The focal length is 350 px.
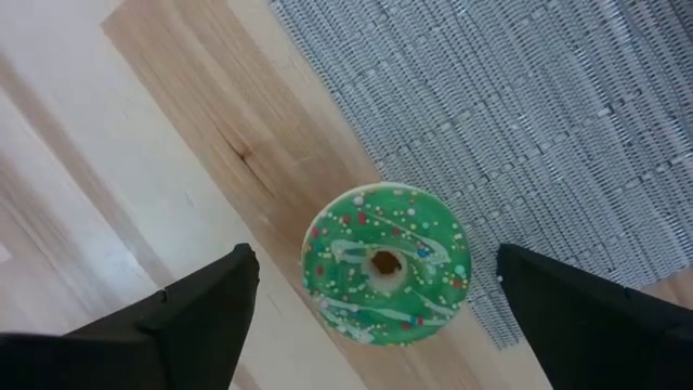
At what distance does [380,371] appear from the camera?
124mm

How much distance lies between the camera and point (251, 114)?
10.8cm

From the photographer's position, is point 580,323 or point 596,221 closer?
point 580,323

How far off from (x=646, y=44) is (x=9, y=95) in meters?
0.193

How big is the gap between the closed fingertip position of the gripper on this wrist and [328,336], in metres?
0.037

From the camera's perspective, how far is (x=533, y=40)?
3.68 inches

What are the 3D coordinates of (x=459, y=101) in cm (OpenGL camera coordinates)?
(3.2, 2.7, -9.9)

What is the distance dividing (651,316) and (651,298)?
0.010m

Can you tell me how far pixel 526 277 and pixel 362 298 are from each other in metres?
0.045

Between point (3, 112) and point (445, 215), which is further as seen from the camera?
point (3, 112)

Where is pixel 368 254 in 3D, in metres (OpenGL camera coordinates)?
(0.006, -0.016, -0.100)

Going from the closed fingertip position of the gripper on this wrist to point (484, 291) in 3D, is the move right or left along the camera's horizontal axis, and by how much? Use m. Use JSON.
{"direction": "right", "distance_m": 0.033}

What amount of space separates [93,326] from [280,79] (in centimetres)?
7.6

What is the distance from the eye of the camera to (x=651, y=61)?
0.300 ft

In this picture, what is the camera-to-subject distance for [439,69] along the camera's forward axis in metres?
0.098

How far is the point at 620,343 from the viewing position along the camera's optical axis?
6.5 centimetres

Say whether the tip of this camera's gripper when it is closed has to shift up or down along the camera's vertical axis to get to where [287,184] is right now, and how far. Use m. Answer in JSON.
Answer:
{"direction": "up", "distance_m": 0.022}

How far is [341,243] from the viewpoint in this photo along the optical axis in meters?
0.097

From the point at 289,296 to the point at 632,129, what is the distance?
4.51 inches

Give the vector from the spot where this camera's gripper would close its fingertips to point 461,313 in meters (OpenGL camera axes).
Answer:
(0.027, -0.020, -0.005)

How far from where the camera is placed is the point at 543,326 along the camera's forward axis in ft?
0.285

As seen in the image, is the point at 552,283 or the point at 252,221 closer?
the point at 552,283

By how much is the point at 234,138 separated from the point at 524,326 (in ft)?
0.329

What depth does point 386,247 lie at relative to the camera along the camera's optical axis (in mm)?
99

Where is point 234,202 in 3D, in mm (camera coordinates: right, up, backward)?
(-37, -2, -115)
